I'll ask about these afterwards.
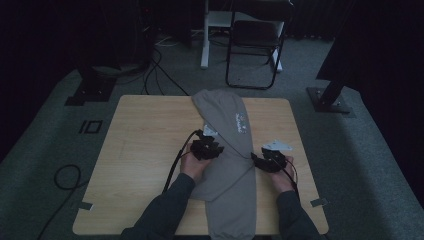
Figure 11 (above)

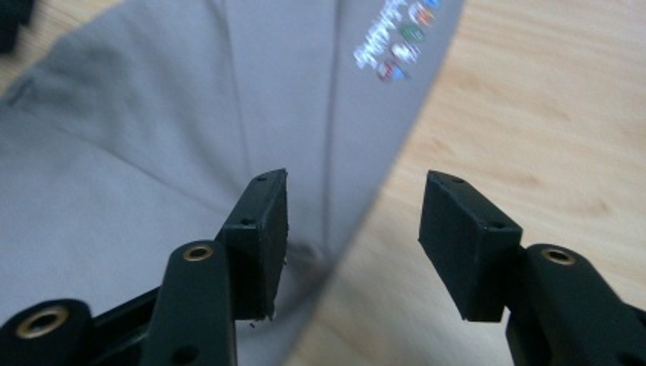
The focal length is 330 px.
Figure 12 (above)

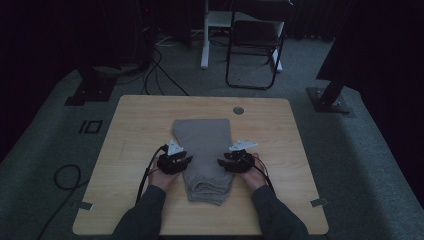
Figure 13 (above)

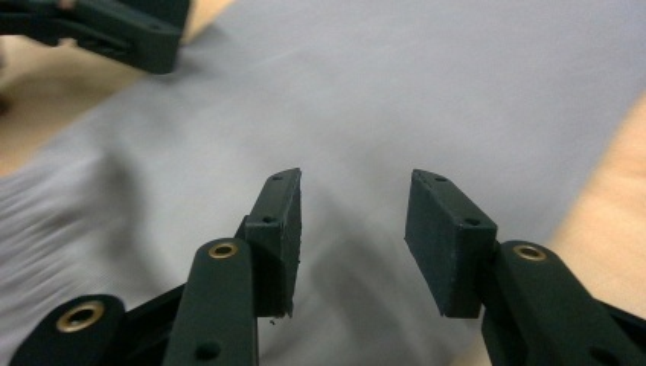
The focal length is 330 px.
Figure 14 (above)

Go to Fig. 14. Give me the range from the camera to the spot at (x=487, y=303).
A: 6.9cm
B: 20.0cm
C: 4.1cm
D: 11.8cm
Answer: A
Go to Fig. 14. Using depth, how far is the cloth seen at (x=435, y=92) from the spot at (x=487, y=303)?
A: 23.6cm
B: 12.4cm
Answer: B
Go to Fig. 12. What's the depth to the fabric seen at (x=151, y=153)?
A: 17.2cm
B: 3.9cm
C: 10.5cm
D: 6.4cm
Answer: A
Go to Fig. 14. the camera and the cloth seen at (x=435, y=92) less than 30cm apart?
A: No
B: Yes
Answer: B
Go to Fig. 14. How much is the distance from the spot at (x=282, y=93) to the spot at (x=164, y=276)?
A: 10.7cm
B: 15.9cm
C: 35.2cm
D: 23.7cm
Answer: A
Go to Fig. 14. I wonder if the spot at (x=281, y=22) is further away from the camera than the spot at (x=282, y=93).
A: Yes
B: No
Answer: A
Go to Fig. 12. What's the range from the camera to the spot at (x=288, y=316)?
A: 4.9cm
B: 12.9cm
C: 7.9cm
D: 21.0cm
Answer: B
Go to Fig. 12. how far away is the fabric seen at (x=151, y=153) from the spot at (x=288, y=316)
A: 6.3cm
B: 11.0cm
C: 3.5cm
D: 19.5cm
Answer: B
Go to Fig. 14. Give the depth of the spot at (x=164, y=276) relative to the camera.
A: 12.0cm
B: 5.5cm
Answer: A
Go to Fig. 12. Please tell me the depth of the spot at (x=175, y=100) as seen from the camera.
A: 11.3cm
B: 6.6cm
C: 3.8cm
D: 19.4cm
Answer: D
